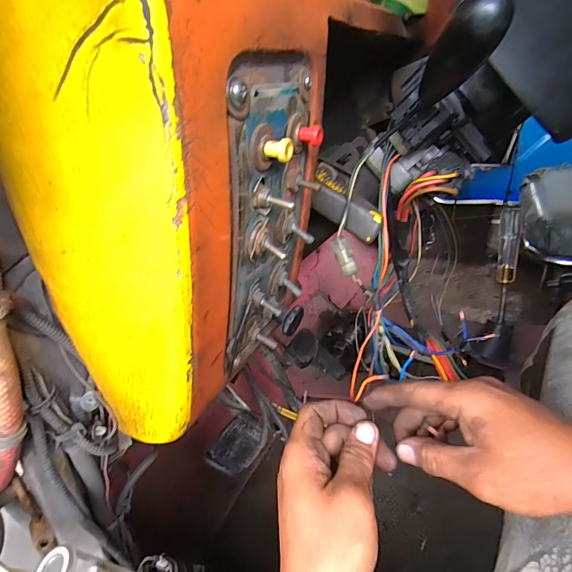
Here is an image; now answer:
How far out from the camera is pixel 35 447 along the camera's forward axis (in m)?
0.29

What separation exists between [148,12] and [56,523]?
0.37 metres

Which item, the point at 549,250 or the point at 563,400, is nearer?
the point at 563,400

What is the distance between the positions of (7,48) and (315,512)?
0.30m

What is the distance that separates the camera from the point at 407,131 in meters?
0.32

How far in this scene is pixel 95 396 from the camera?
306 millimetres

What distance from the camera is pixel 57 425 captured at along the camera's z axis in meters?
0.29

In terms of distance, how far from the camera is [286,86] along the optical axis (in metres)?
0.23

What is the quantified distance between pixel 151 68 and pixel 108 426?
288mm

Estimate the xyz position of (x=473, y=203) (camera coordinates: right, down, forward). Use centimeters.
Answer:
(72.1, -31.6, 146.9)

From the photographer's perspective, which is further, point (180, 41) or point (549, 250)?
point (549, 250)

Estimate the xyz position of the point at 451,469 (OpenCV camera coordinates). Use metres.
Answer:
(0.111, 0.124, 0.256)

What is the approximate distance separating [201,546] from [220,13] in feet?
2.48

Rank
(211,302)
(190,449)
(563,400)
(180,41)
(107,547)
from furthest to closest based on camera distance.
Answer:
(190,449) > (563,400) > (107,547) > (211,302) > (180,41)

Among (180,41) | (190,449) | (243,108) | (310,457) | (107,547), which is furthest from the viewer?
(190,449)

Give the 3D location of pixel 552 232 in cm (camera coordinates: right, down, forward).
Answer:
(59.9, -12.0, 85.8)

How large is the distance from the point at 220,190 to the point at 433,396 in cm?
20.3

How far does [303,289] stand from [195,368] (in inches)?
35.82

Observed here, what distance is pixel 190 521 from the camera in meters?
0.68

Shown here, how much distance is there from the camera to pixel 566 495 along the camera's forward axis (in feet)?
0.71

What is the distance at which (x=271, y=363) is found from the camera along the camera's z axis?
487 millimetres

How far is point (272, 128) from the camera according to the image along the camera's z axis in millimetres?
231

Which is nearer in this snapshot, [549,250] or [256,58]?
[256,58]
